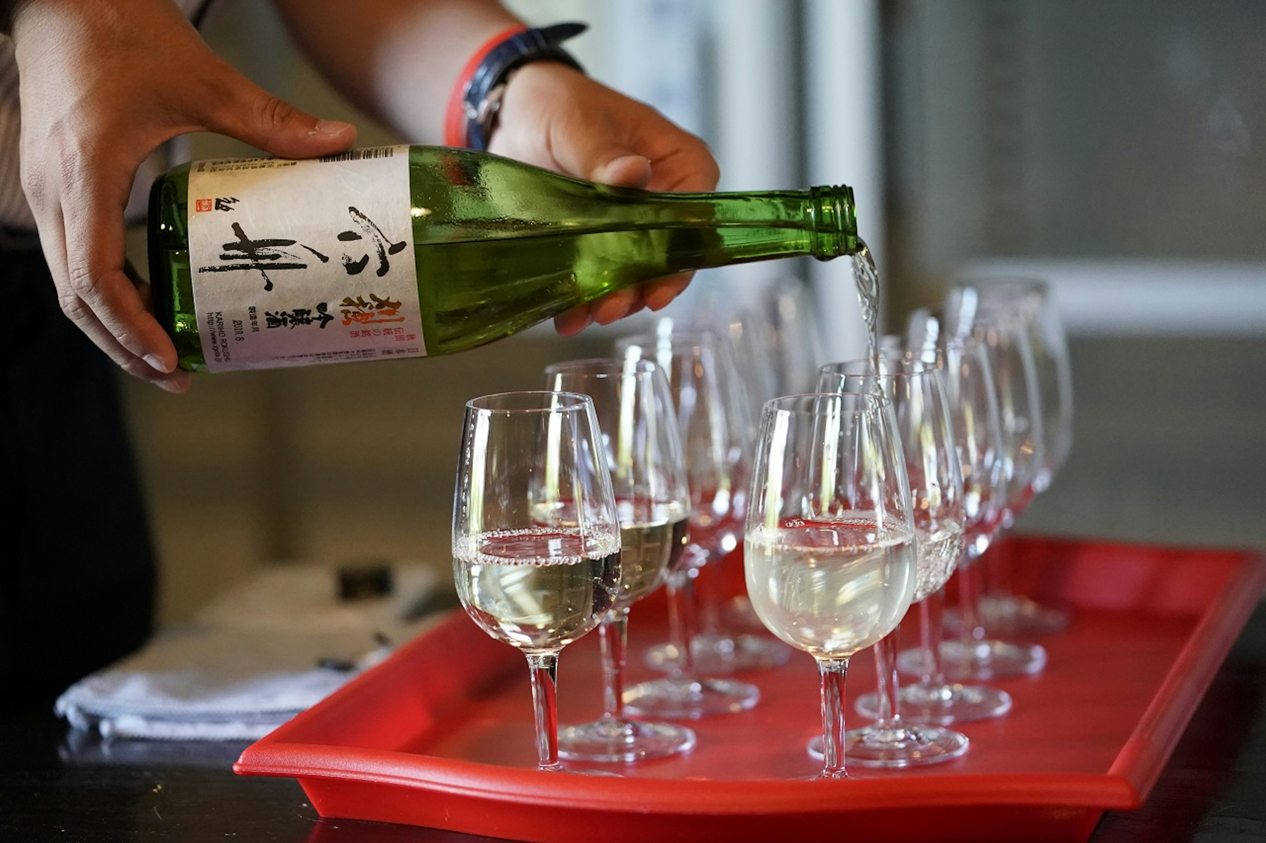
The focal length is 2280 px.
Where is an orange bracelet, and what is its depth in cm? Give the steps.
Location: (461, 85)
Edge pixels: (444, 144), (503, 29)
Size in pixels = √((503 - 444)² + (144 - 29)²) = 129 px
Actual size ≈ 5.7 cm
Depth = focal length · actual size / size in pixels = 2280 · 5.7 / 129 = 100.7 cm
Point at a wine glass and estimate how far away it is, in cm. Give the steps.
Location: (928, 543)
Edge pixels: (909, 357), (909, 763)
Size in pixels = 763 - 357 = 406 px
Actual size ≈ 15.3 cm
Depth = focal length · actual size / size in pixels = 2280 · 15.3 / 406 = 85.9 cm
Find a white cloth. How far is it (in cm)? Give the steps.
Location: (250, 656)
Edge pixels: (71, 724), (432, 591)
Size in pixels = √((432 - 71)² + (724 - 591)²) = 385 px
Actual size ≈ 16.4 cm
Depth = focal length · actual size / size in pixels = 2280 · 16.4 / 385 = 97.1 cm
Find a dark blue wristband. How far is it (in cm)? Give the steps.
Location: (503, 67)
Edge pixels: (465, 144), (561, 23)
Size in pixels = √((561 - 465)² + (144 - 23)²) = 154 px
Actual size ≈ 6.7 cm
Depth = focal length · actual size / size in pixels = 2280 · 6.7 / 154 = 99.2 cm
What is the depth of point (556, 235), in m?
0.915
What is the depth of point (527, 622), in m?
0.799
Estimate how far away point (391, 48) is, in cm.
104.1
